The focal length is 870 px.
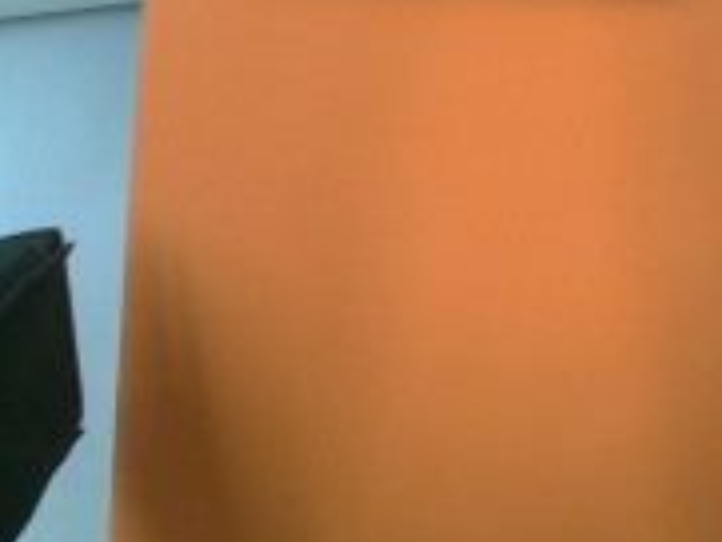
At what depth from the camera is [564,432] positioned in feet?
0.300

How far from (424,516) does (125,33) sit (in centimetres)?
23.3

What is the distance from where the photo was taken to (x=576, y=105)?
0.089m

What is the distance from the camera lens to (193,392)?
0.098 meters

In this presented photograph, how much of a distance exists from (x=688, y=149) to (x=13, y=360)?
71 millimetres

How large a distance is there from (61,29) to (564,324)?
254mm

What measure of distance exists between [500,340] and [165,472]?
0.131 feet

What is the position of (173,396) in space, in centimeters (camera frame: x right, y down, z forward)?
(-2.1, 1.4, 9.8)

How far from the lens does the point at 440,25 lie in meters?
0.090

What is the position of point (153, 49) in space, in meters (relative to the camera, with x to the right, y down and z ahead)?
(-0.023, -0.025, 0.095)

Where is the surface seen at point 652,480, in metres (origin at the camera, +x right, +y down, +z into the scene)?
(0.030, 0.022, 0.090)

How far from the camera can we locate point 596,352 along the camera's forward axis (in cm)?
9.0

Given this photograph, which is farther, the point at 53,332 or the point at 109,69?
the point at 109,69

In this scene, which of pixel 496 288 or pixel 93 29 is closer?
pixel 496 288

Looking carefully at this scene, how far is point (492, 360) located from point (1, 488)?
0.050m

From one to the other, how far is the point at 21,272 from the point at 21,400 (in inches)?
0.50

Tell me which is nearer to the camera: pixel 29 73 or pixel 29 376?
pixel 29 376

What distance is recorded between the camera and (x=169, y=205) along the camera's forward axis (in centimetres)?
9.6

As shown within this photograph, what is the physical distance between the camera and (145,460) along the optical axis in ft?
0.326

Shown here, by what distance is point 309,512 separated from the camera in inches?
3.78

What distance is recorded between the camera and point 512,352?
0.092m
